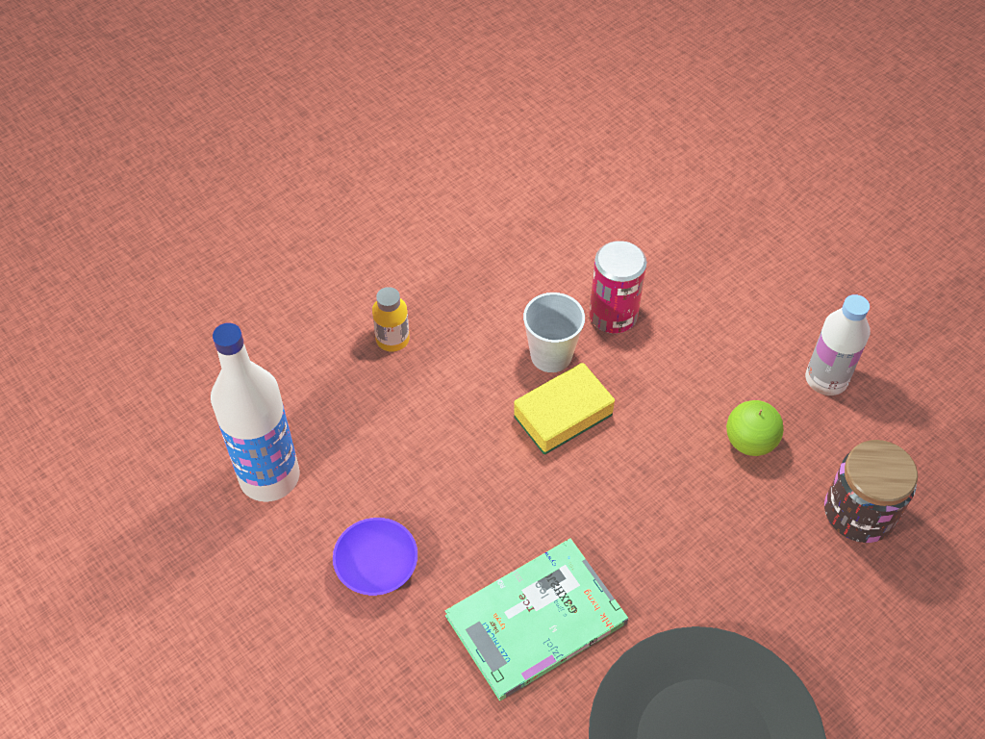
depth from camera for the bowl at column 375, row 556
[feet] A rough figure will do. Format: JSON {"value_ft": 5}
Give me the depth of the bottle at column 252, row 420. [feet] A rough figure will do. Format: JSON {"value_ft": 5}
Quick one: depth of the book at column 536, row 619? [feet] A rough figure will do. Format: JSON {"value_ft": 5}
